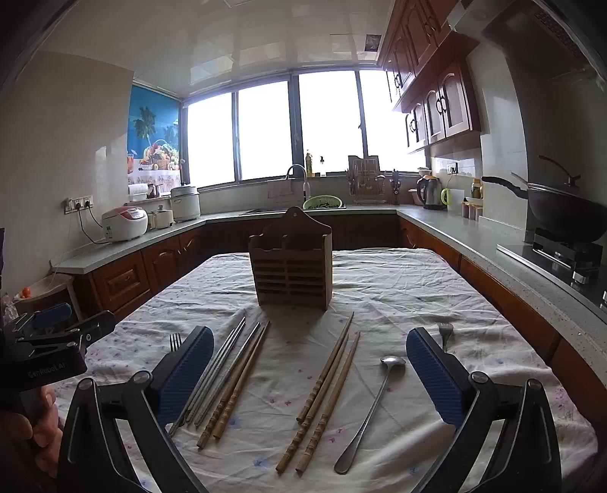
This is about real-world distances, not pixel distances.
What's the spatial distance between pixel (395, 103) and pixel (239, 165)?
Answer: Best guess: 167.2cm.
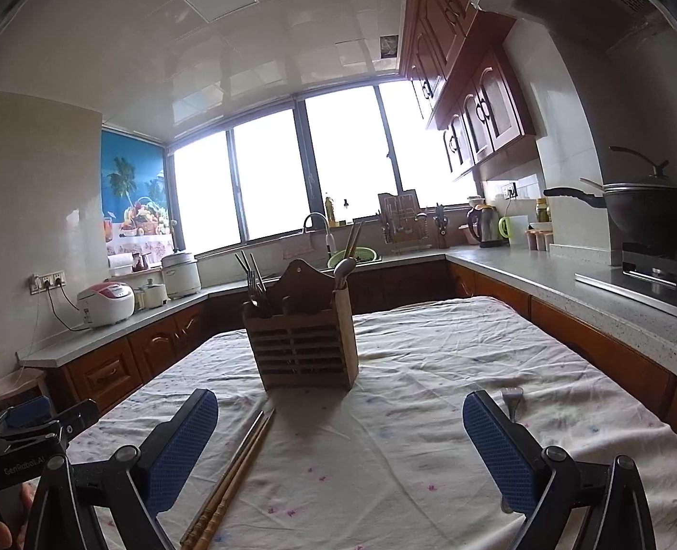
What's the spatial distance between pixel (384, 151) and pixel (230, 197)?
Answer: Best guess: 135.0cm.
